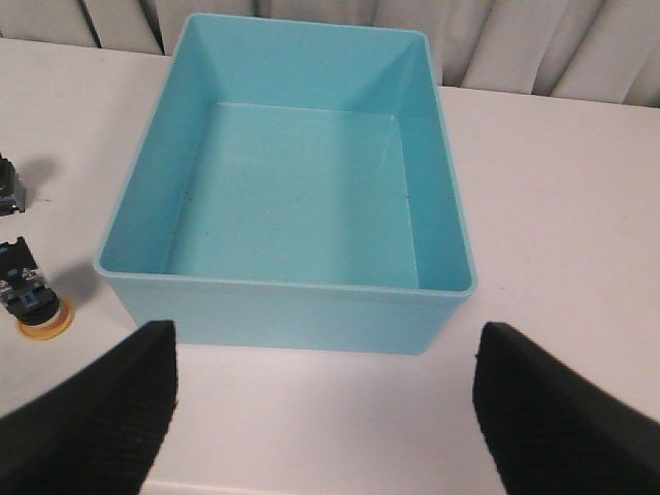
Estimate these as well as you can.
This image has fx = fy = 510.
[request] To pick up the box, how wide is it across? A rough figure will do.
[reply] The estimated width of the box is 235 mm.
[request] I want to know how far the box is from the camera. A rough figure will do.
[reply] The box has a depth from the camera of 476 mm.
